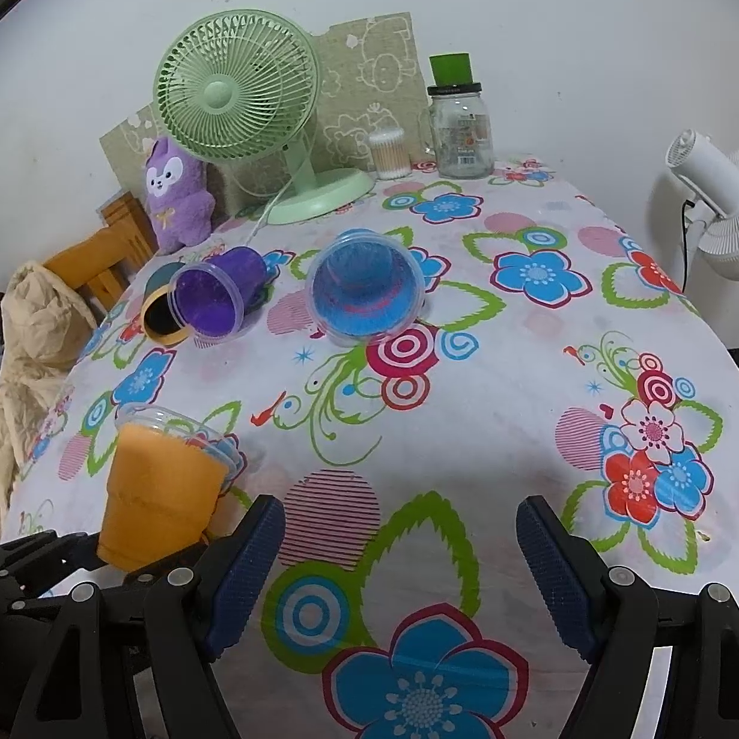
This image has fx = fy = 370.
On a mirror-reversed display of this view, which side of the purple plush would the blue cup @ (364, 288) show up on, left or right?
Answer:
left
With fake shallow focus locked on the nearest part of the scene, which of the purple plush or the orange cup @ (163, 486) would look softer?
Answer:
the purple plush
Does reaching the orange cup @ (163, 486) with the camera take a longer move than reaching the purple plush?
Answer:
no
If a person described the blue cup @ (364, 288) as being to the left of the purple plush here, did they make an error?
Answer:
yes
